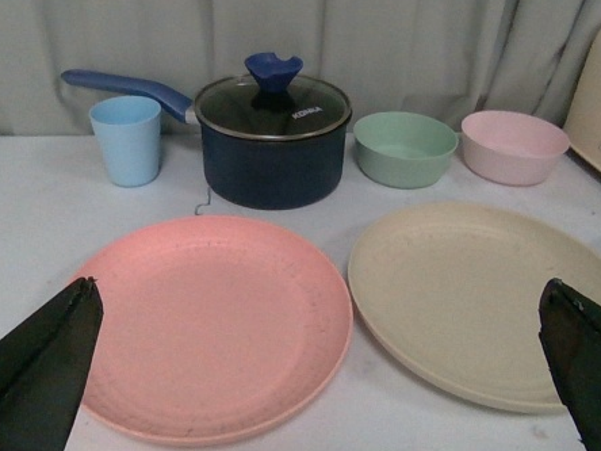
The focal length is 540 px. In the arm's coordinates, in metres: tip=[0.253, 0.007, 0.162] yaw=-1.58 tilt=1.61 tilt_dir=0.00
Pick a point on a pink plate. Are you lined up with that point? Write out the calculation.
Pink plate: at (213, 321)
Going straight down, the gripper lands: below the picture
Gap right in the picture ≈ -0.041 m
Gap up in the picture ≈ 0.250 m
Picture right, in the arm's axes = (cos(yaw), sin(yaw)) = (cos(-1.58), sin(-1.58)) = (-0.009, -1.000)
Picture up, in the arm's axes = (-sin(yaw), cos(yaw)) = (1.000, -0.009)
Move = gap right × picture right + gap up × picture up = -0.041 × (-0.009, -1.000) + 0.250 × (1.000, -0.009) = (0.250, 0.039) m
Goal = tip + move = (0.253, 0.007) + (0.250, 0.039) = (0.503, 0.046) m
Length of the move = √(0.250² + 0.039²) = 0.253 m
Lined up (within 0.02 m)? 0.253 ≥ 0.02, so no
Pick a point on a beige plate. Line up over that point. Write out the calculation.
Beige plate: at (490, 298)
Going straight down, the gripper lands: below the picture
Gap right in the picture ≈ 0.191 m
Gap up in the picture ≈ 0.271 m
Picture right, in the arm's axes = (cos(yaw), sin(yaw)) = (cos(-1.58), sin(-1.58)) = (-0.009, -1.000)
Picture up, in the arm's axes = (-sin(yaw), cos(yaw)) = (1.000, -0.009)
Move = gap right × picture right + gap up × picture up = 0.191 × (-0.009, -1.000) + 0.271 × (1.000, -0.009) = (0.269, -0.193) m
Goal = tip + move = (0.253, 0.007) + (0.269, -0.193) = (0.522, -0.186) m
Length of the move = √(0.269² + (-0.193)²) = 0.331 m
Lined up before moving (within 0.02 m)? 0.331 ≥ 0.02, so no
